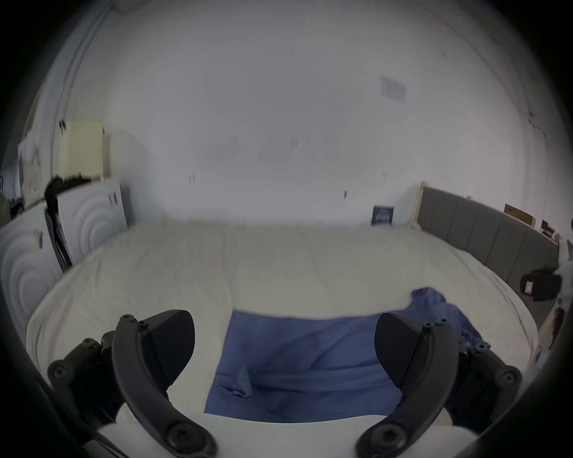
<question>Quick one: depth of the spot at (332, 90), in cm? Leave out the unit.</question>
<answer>76.3</answer>
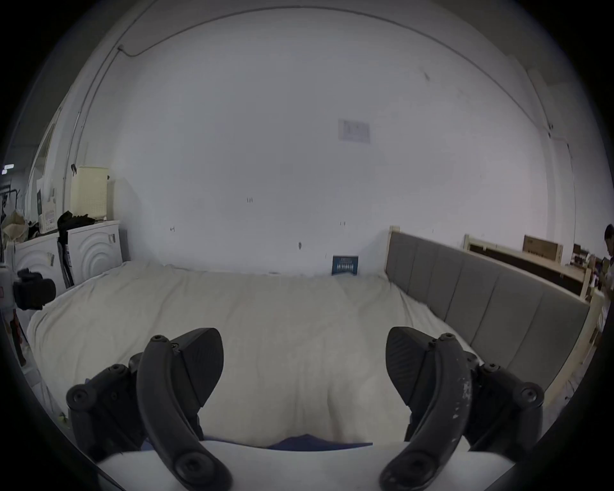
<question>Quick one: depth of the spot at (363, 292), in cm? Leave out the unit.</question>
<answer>86.2</answer>
